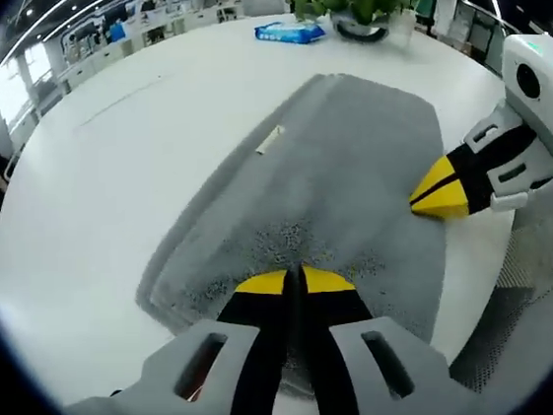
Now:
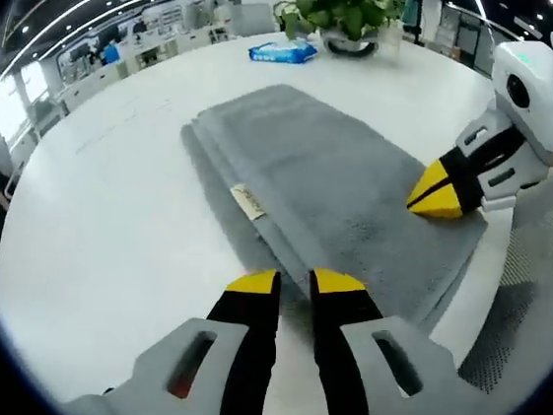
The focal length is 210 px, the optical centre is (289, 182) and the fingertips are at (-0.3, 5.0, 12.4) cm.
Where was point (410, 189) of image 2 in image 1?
[415, 185]
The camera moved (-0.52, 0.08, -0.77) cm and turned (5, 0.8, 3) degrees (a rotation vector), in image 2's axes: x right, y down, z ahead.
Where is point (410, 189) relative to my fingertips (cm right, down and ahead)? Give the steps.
In image 1: (415, 185)
Lens distortion: too large to triangulate
Depth by eye ≈ 17.0 cm
Right of the camera ≈ 11.1 cm
Down from the camera ≈ 0.7 cm
Offset = (right, down, depth) - fingertips = (11.1, 0.7, 17.0) - (-0.3, 5.0, 12.4) = (11.4, -4.3, 4.6) cm
Between the fingers? no
